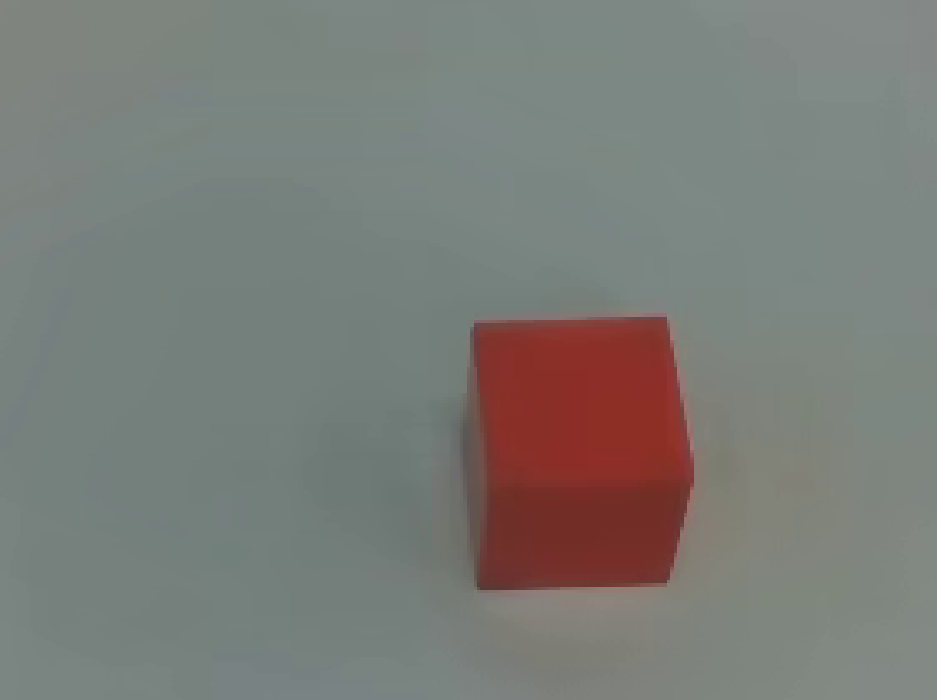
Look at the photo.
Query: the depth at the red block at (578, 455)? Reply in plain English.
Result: The camera is separated from the red block at (578, 455) by 38.5 centimeters.
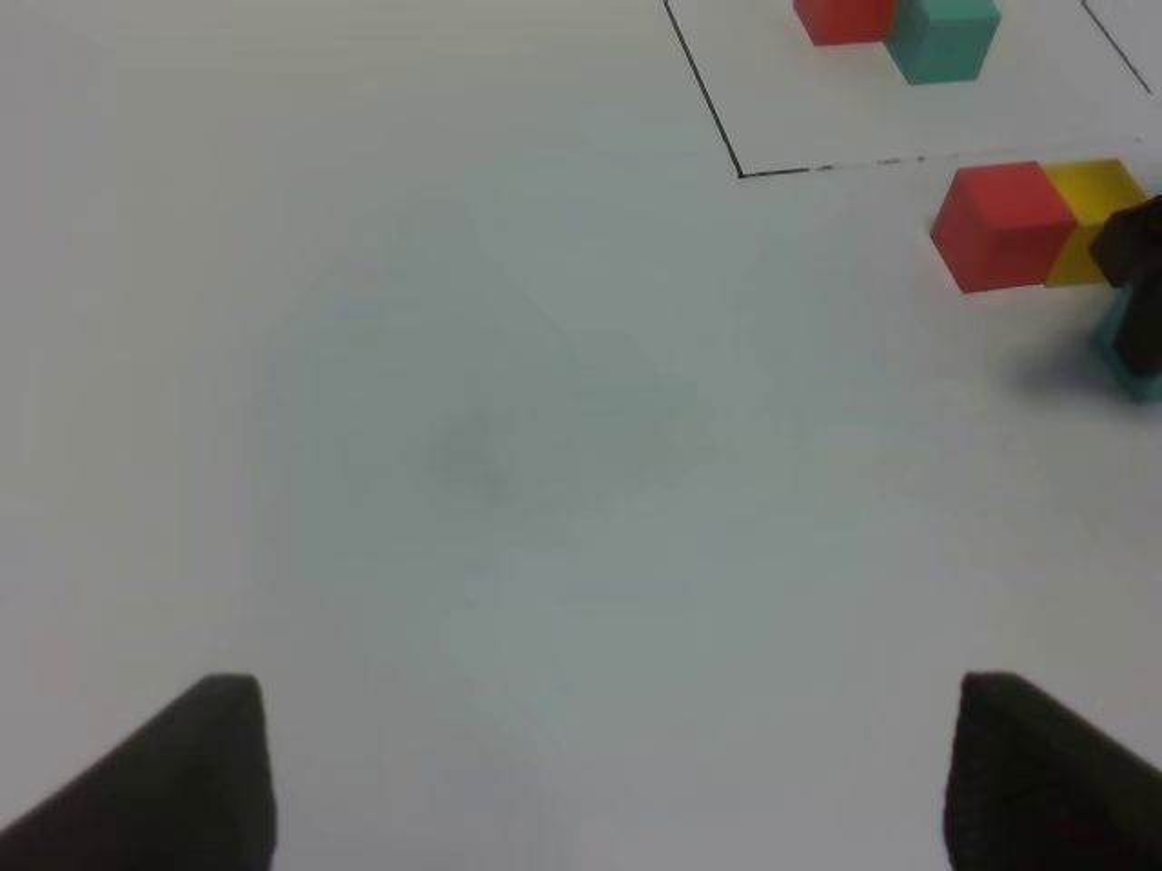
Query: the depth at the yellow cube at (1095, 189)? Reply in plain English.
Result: The camera is separated from the yellow cube at (1095, 189) by 48.6 centimeters.
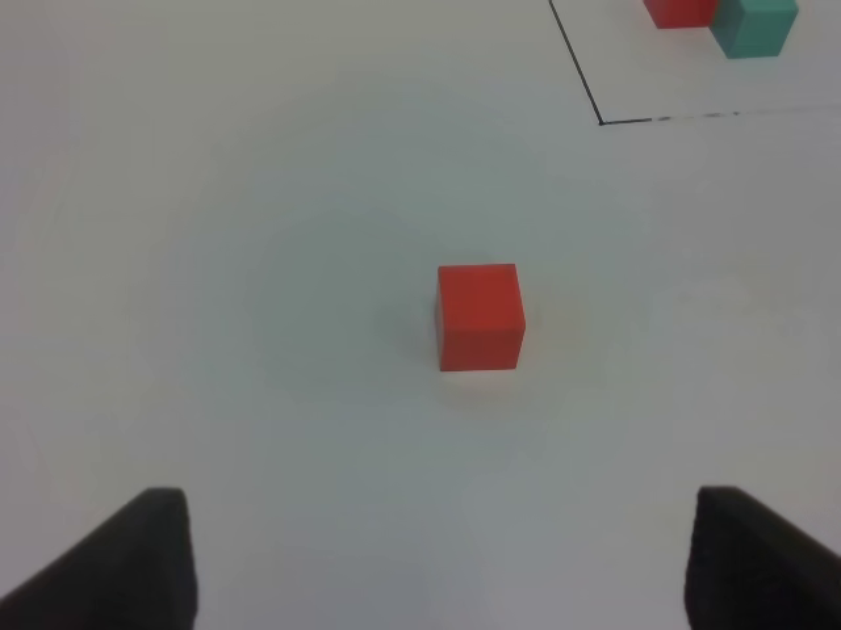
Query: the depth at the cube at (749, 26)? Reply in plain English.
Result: The camera is separated from the cube at (749, 26) by 55.4 centimeters.
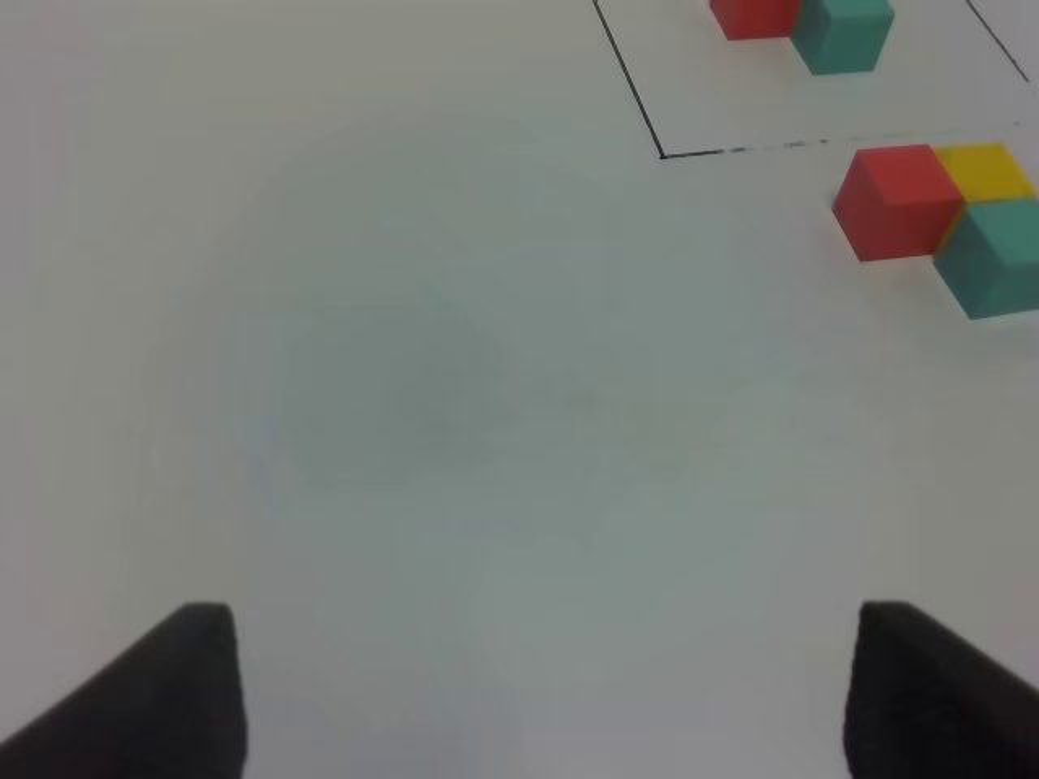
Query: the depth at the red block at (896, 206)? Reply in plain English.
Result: The camera is separated from the red block at (896, 206) by 47.9 centimeters.
